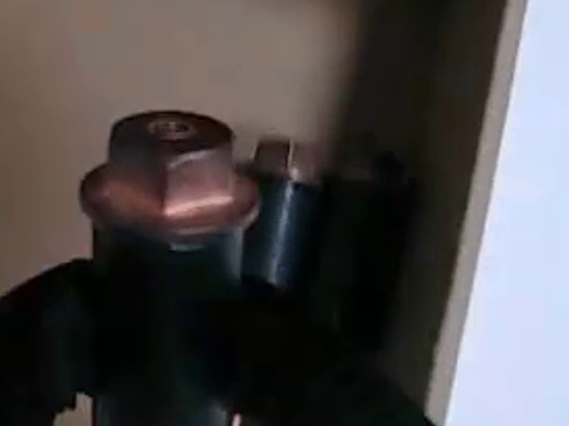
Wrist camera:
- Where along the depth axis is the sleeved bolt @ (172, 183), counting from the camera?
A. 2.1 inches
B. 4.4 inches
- B.
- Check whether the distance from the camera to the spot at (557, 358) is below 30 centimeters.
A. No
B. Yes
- B.
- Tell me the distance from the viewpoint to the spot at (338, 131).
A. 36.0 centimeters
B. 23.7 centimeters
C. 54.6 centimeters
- B.
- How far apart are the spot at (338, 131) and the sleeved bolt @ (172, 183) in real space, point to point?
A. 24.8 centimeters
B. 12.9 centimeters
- B.
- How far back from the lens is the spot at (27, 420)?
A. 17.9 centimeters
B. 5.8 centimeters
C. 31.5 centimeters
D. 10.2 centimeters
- D.
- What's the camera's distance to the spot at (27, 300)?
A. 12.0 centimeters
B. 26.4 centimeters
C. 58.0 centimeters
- A.
